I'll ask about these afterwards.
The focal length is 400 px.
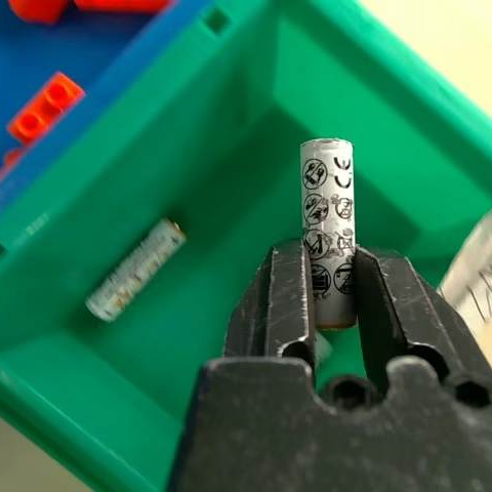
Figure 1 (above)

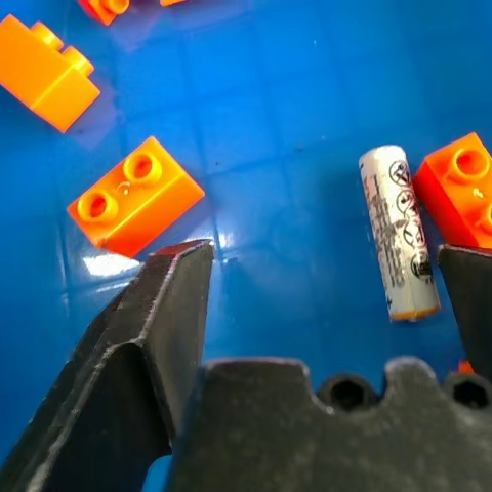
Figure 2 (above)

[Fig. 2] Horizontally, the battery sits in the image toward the right.
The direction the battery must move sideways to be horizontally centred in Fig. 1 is right.
